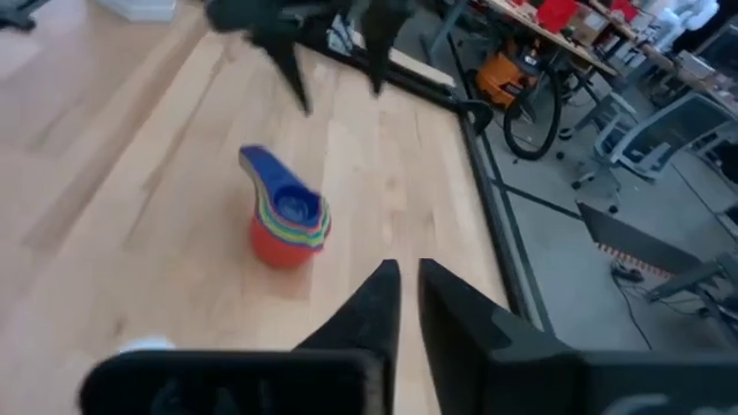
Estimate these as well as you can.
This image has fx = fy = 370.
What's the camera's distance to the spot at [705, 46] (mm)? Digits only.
3320
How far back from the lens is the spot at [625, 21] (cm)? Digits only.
335.3
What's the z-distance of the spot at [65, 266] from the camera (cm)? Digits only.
31.6
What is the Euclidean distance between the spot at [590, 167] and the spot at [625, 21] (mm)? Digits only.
1389
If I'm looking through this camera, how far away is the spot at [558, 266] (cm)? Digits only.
229.5
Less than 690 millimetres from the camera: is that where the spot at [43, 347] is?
Yes
